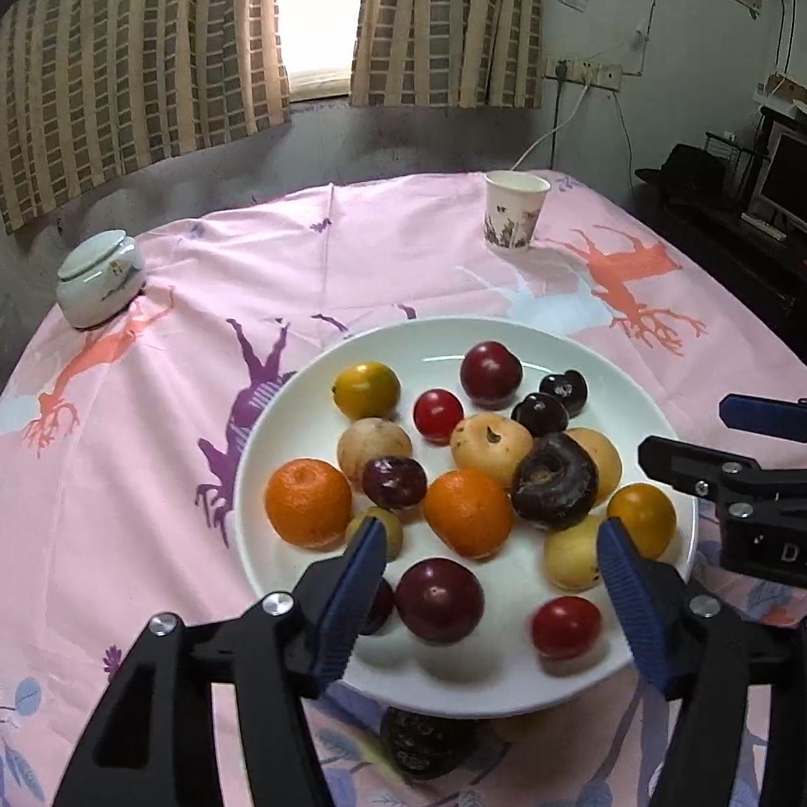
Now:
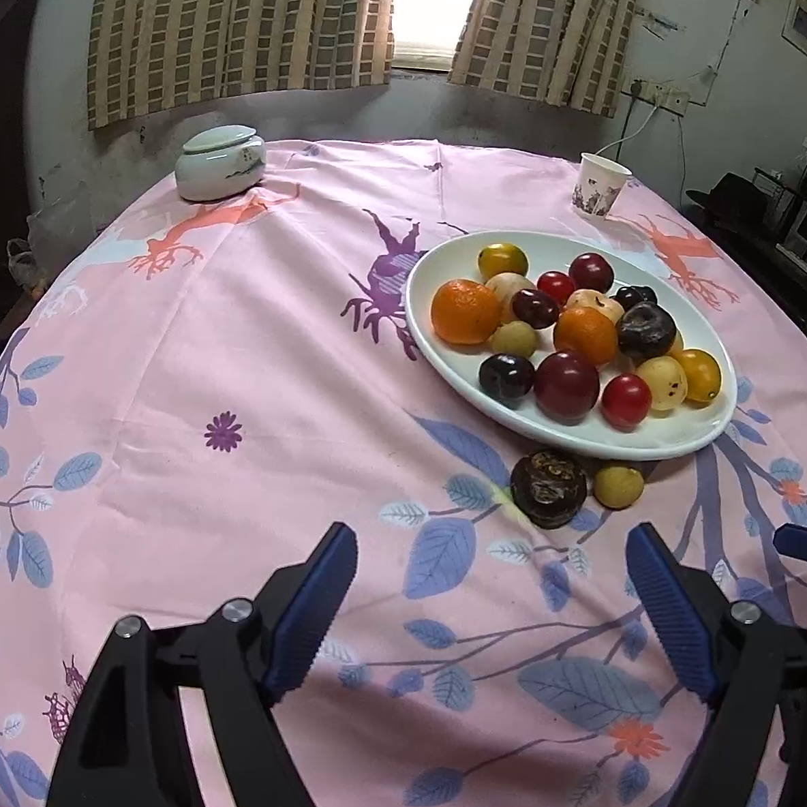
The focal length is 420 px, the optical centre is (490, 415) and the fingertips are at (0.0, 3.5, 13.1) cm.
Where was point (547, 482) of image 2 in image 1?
[415, 746]
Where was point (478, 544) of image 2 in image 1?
[359, 793]
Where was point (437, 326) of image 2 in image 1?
[275, 526]
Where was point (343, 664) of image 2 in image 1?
out of view
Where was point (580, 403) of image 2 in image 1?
[455, 630]
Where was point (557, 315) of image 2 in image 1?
[423, 490]
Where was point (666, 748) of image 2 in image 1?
out of view
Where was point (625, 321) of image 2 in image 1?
[523, 475]
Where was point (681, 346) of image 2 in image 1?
[617, 484]
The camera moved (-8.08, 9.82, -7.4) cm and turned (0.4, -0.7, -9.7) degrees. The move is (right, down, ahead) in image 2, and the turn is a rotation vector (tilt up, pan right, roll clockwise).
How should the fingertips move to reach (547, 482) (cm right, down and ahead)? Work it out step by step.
In image 1: (415, 746)
Lens distortion: too large to triangulate
Depth by eye ≈ 20.6 cm
Right of the camera = (x - centre x) * depth / focal length = (547 - 490) * 20.6 / 420 = 2.8 cm
Down from the camera = (y - centre y) * depth / focal length = (482 - 415) * 20.6 / 420 = 3.3 cm
From the fingertips = (right, down, depth) - fingertips = (2.8, 3.3, 20.6) - (0.0, 3.5, 13.1) = (2.8, -0.2, 7.5) cm
Would the fingertips close on that exact spot? no
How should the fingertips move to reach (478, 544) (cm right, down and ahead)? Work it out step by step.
In image 1: (359, 793)
Lens distortion: too large to triangulate
Depth by eye ≈ 19.6 cm
Right of the camera ≈ -0.5 cm
Down from the camera ≈ 6.3 cm
From the fingertips = (right, down, depth) - fingertips = (-0.5, 6.3, 19.6) - (0.0, 3.5, 13.1) = (-0.5, 2.8, 6.5) cm
Would the fingertips close on that exact spot? no
